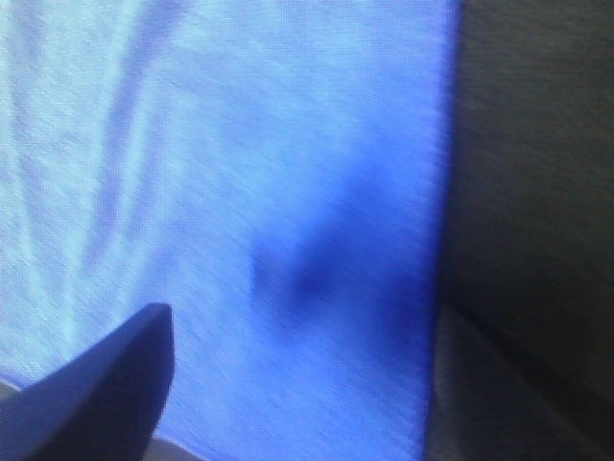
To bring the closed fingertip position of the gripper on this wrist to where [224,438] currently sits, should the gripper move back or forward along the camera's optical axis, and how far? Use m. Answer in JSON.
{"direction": "forward", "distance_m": 0.040}

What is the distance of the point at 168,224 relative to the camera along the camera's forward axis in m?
0.15

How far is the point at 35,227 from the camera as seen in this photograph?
0.554 feet

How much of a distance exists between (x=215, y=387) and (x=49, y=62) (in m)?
0.11

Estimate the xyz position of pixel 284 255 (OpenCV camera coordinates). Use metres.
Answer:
(-0.006, 0.012, 0.135)

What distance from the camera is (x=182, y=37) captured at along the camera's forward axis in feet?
0.42

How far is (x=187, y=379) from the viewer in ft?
0.53

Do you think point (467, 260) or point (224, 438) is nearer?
point (467, 260)

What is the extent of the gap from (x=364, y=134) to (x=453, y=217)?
2.9cm

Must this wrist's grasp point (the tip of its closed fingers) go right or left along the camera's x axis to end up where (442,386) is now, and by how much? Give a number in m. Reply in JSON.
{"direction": "right", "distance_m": 0.033}

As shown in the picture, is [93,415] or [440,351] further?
[440,351]

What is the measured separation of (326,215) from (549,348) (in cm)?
6.1

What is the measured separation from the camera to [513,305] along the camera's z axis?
11.4 centimetres

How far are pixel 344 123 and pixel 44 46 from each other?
0.317ft

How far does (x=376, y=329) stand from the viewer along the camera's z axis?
5.11 inches

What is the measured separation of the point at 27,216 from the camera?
169mm

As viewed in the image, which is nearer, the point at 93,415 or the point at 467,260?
the point at 93,415

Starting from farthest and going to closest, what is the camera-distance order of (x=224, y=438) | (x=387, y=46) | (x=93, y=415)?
(x=224, y=438) > (x=387, y=46) > (x=93, y=415)

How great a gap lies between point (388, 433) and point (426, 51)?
10.2 centimetres

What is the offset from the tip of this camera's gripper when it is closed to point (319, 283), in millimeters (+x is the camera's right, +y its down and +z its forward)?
(3, -12, 13)

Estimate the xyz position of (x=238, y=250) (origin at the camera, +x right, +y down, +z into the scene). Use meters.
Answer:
(-0.020, 0.010, 0.139)

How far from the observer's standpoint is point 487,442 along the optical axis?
9.7cm

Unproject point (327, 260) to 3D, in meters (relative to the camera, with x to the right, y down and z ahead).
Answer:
(0.006, 0.013, 0.130)

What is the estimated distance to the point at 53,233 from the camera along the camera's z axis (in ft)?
0.55

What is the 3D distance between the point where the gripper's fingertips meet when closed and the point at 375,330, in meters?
0.02

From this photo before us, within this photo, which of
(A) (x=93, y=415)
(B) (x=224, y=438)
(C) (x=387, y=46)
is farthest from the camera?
(B) (x=224, y=438)
